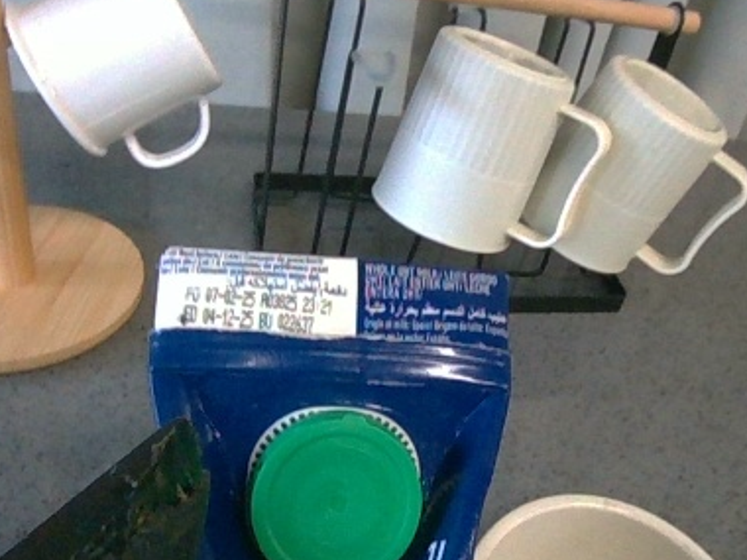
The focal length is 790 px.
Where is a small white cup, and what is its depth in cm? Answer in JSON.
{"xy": [488, 105], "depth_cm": 37.5}
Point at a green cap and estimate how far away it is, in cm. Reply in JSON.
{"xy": [335, 484], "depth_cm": 13.4}
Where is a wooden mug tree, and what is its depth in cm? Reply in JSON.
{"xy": [2, 287], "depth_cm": 38.9}
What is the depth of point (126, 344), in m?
0.394
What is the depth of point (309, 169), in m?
0.562
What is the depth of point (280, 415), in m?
0.140
